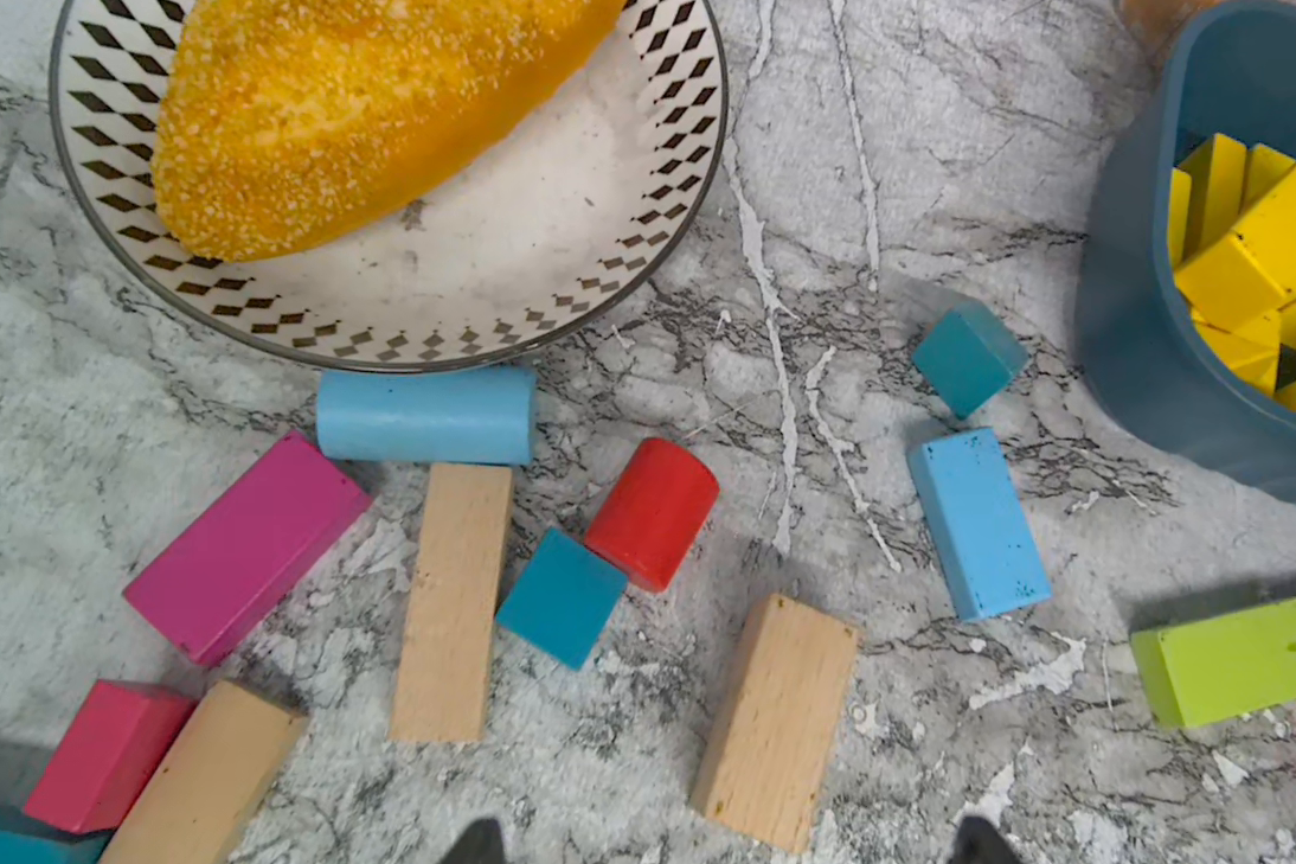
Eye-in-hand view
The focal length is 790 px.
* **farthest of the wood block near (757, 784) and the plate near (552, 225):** plate
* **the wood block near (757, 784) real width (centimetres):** 3.1
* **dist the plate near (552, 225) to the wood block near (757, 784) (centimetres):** 17.9
